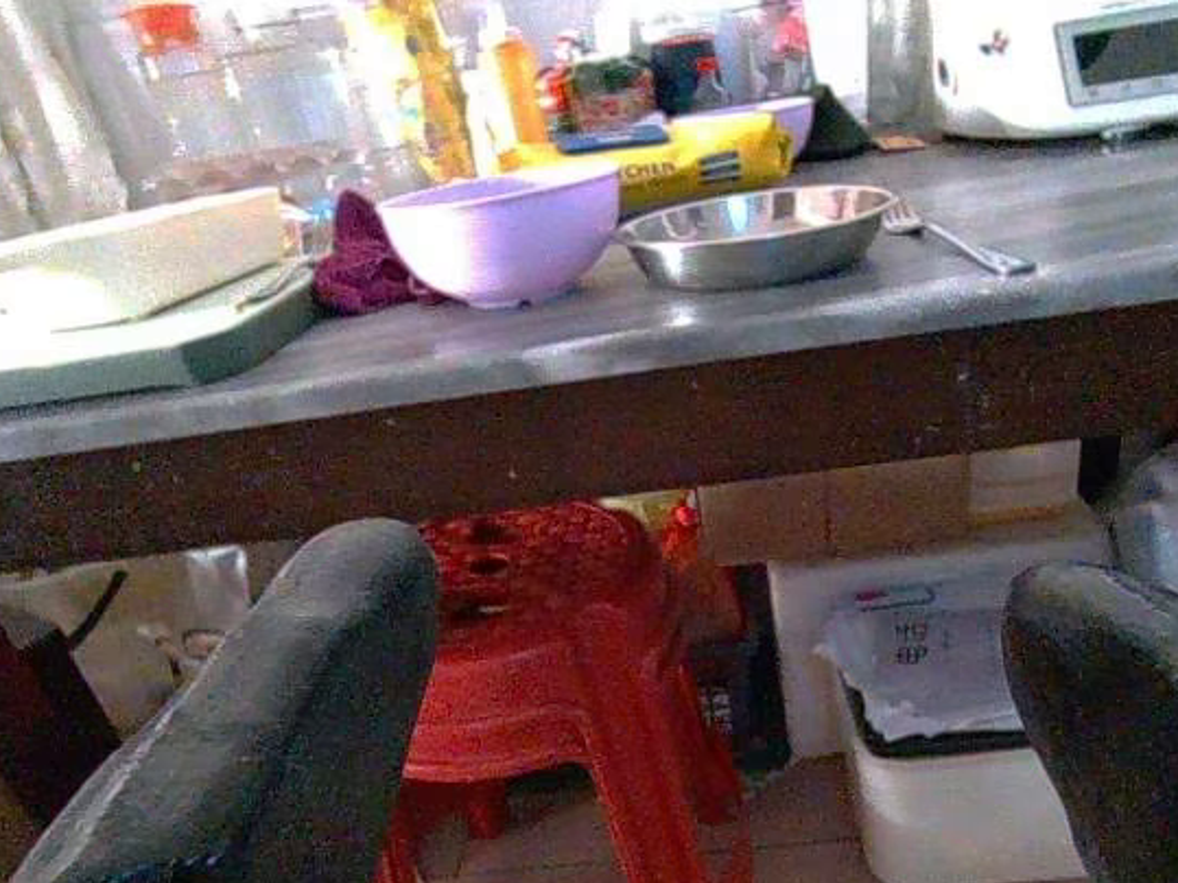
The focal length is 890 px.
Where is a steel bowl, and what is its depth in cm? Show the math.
Pixel: (781, 250)
Opposite edges: (635, 256), (879, 223)
Span in the image = √((879 - 635)² + (256 - 223)²) = 246 px
Physical span ≈ 12.5 cm
Distance = focal length × physical span / span in the image = 890 × 12.5 / 246 = 45.2 cm
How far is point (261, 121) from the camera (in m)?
0.934
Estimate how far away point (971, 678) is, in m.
0.820
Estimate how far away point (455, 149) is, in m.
0.907
